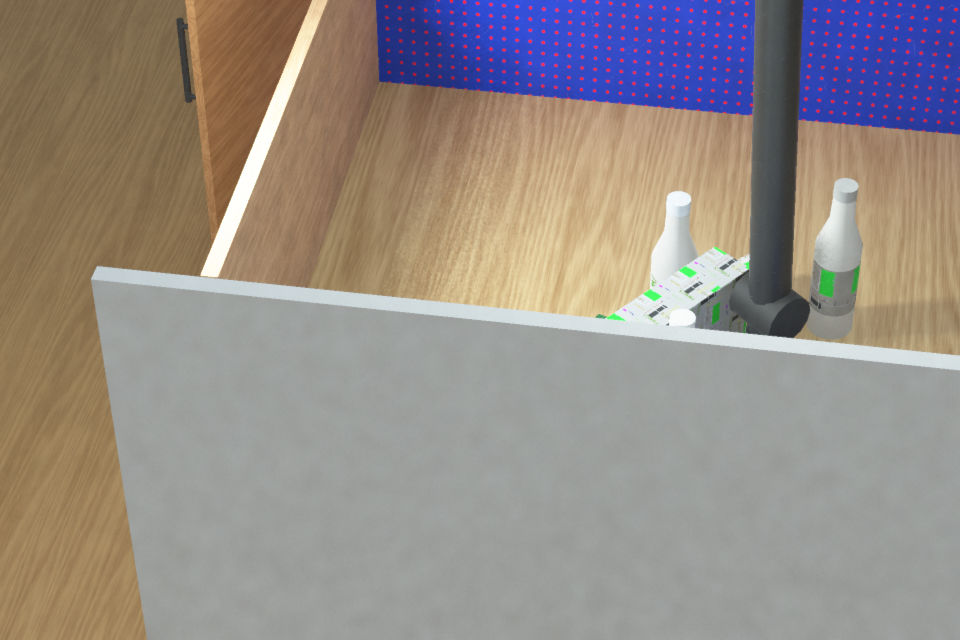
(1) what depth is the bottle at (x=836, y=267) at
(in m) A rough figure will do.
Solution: Its depth is about 2.9 m.
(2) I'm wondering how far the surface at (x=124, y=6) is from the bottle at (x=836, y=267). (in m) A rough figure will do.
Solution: It's about 2.3 m.
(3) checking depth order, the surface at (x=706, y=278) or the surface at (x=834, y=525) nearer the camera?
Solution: The surface at (x=834, y=525) is in front.
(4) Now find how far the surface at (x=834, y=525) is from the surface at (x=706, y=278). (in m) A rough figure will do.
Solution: It comes to 0.6 m.
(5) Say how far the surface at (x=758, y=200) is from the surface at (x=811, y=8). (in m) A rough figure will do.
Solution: Straight line: 0.7 m.
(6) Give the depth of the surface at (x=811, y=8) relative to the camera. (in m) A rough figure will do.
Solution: About 3.2 m from the camera.
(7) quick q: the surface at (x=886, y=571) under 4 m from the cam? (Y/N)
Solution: Y
